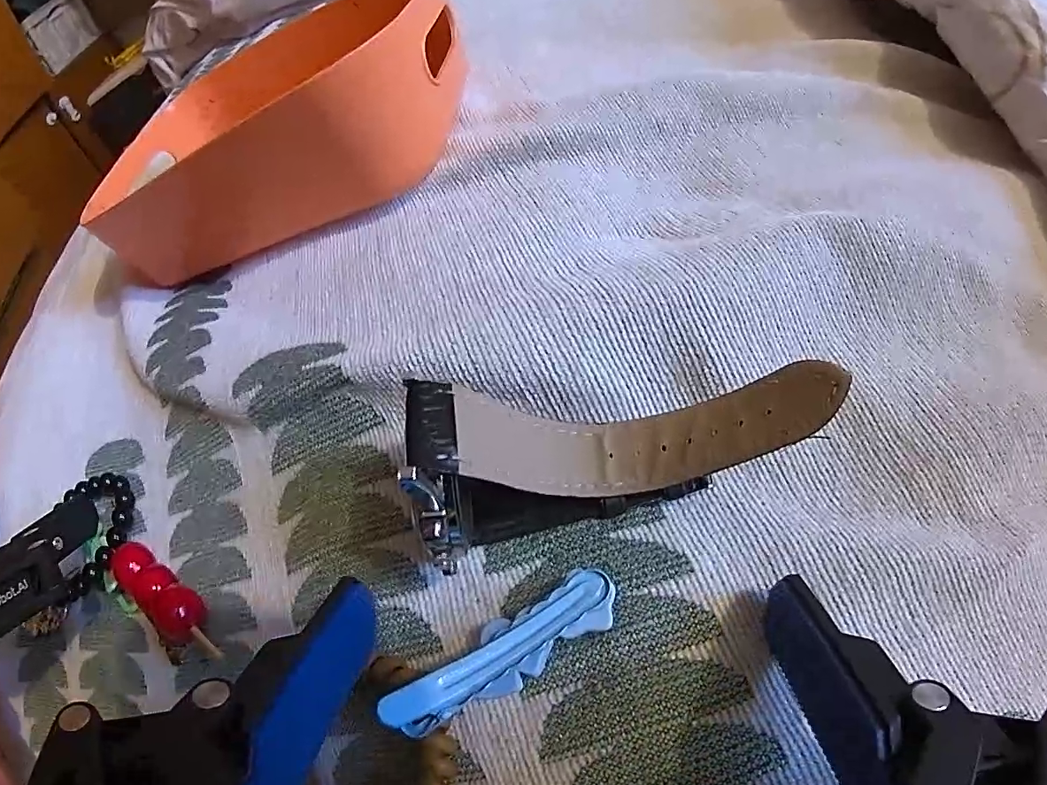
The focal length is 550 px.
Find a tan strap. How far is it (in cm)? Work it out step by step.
Pixel: (503, 445)
Edge pixels: (457, 446), (829, 420)
Apparent size = √((829 - 457)² + (446 - 420)²) = 373 px
Physical size ≈ 7.3 cm
Distance = focal length × physical size / apparent size = 550 × 7.3 / 373 = 10.8 cm
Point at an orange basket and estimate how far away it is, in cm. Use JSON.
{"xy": [316, 126], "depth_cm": 15.2}
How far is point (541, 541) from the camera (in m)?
0.128
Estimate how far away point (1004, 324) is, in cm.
13.1
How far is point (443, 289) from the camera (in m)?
0.163
